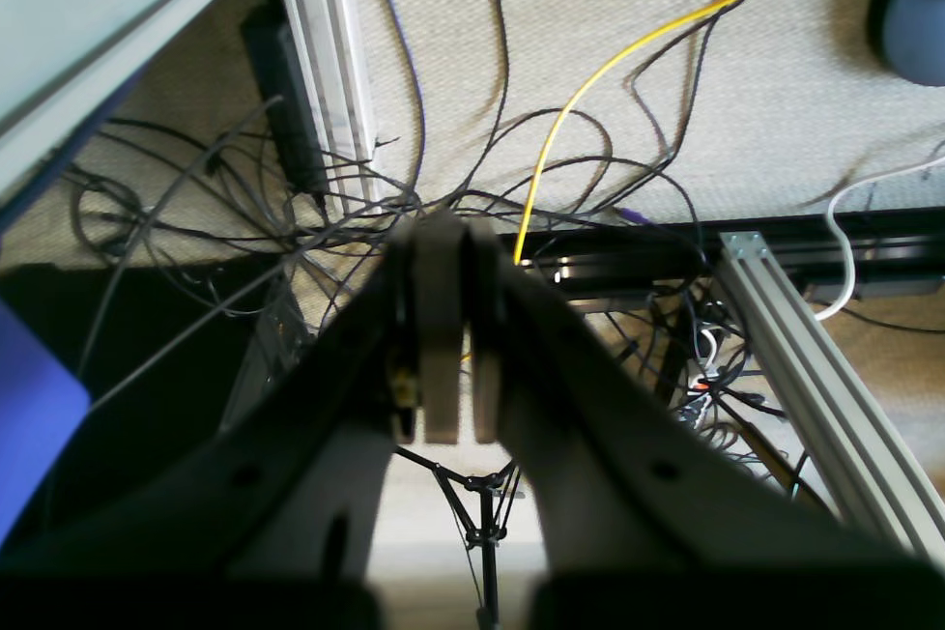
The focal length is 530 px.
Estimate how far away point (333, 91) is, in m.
0.623
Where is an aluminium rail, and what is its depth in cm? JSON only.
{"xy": [806, 370], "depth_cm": 58.7}
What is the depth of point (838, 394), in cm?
56.4
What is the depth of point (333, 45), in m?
0.593
